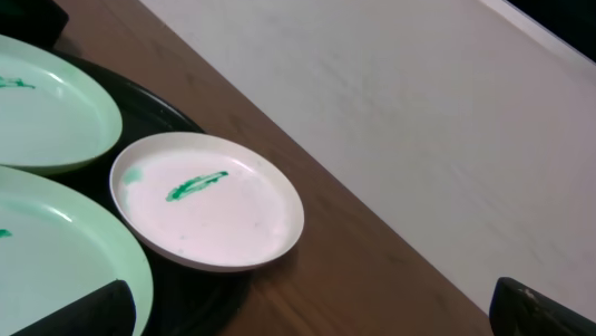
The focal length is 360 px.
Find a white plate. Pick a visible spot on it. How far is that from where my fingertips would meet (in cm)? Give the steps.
Where the fingertips would meet: pixel (304, 311), depth ~ 9.5 cm
White plate: pixel (208, 202), depth ~ 36.6 cm
Ahead = object depth - fingertip depth = 36.6 - 9.5 = 27.1 cm
Right of the fingertips ~ -9.7 cm
Down from the fingertips ~ -1.0 cm
Straight-line distance = sqrt(ahead**2 + right**2 + down**2) = sqrt(27.1**2 + (-9.7)**2 + (-1.0)**2) = 28.8 cm
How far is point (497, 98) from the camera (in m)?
0.525
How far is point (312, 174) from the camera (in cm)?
60.4
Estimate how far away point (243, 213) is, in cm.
37.9
